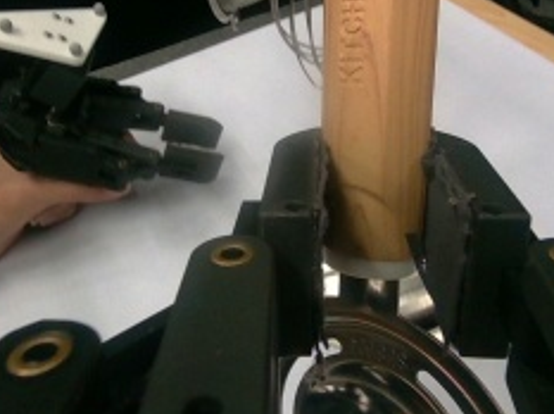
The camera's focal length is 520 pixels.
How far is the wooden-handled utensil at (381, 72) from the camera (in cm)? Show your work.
True size ≈ 2.2 cm
Endpoints: (321, 71), (432, 74)
Size in pixels = √((432 - 321)² + (74 - 71)²) = 111 px
Distance = focal length · true size / size in pixels = 520 · 2.2 / 111 = 10.3 cm
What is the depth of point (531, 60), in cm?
48.1
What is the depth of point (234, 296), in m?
0.06
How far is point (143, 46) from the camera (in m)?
1.42
